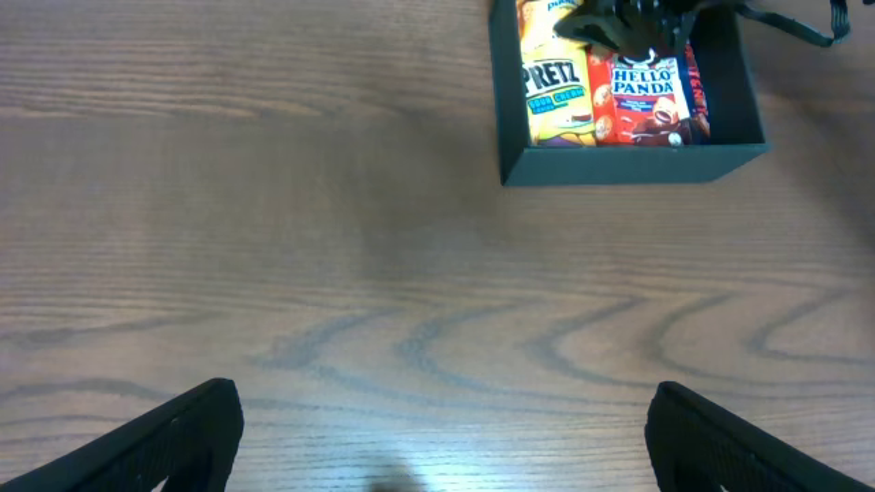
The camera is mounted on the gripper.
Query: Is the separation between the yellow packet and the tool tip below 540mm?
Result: yes
